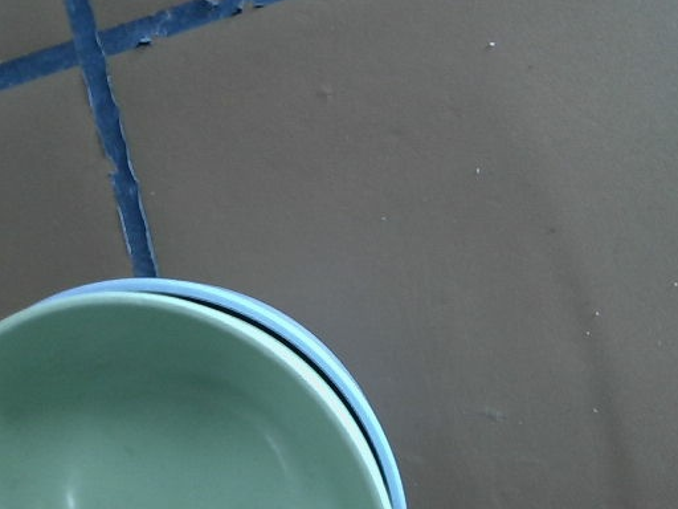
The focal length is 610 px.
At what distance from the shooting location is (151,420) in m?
0.191

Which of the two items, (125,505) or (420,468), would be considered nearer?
(125,505)

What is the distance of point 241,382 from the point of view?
18.8 cm

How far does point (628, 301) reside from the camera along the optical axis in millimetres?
209

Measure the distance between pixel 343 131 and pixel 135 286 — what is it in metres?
0.094

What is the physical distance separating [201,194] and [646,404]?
0.563ft

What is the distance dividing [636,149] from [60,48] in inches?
8.28

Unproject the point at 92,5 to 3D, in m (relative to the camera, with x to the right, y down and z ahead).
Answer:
(-0.092, -0.092, 0.224)

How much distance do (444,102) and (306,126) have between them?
4.9 centimetres

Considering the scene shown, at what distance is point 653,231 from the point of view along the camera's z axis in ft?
0.679

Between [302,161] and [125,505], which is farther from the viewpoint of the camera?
[302,161]

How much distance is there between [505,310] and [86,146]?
6.44 inches

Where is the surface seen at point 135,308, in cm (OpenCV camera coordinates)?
(-5.7, 1.5, 17.3)

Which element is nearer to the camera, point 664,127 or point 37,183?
point 664,127

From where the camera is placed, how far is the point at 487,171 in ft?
0.694

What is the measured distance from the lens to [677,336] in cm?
20.8

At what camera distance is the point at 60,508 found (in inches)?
7.56

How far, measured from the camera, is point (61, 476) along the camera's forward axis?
191 mm

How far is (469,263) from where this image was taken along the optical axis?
21.4cm

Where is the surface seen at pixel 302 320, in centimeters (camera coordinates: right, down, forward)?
(-1.3, 2.4, 22.1)
